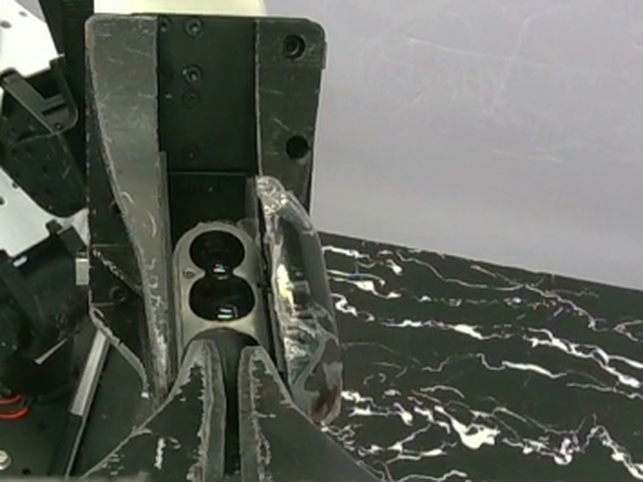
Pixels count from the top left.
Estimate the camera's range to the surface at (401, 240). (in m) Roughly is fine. Its depth is about 0.86m.
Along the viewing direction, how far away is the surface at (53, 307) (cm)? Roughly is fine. 46cm.
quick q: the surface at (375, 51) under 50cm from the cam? No.
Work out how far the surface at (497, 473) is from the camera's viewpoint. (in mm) Close to 604mm.
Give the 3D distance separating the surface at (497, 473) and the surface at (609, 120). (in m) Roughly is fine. It's about 0.37m.
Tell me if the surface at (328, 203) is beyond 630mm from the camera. Yes.
